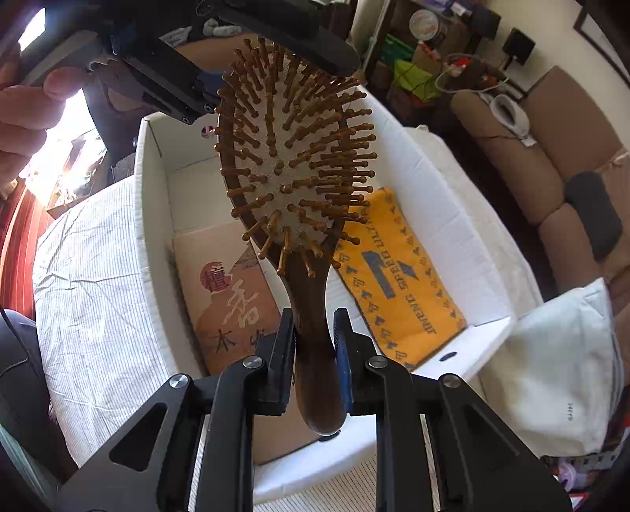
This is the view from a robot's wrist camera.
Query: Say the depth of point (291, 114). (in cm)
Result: 8.2 cm
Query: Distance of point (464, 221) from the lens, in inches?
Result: 9.4 in
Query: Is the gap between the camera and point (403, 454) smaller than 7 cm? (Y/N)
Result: Y
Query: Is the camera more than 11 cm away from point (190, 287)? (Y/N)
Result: Y
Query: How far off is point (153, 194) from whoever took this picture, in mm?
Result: 213 mm
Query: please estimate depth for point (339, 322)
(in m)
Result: 0.104 m
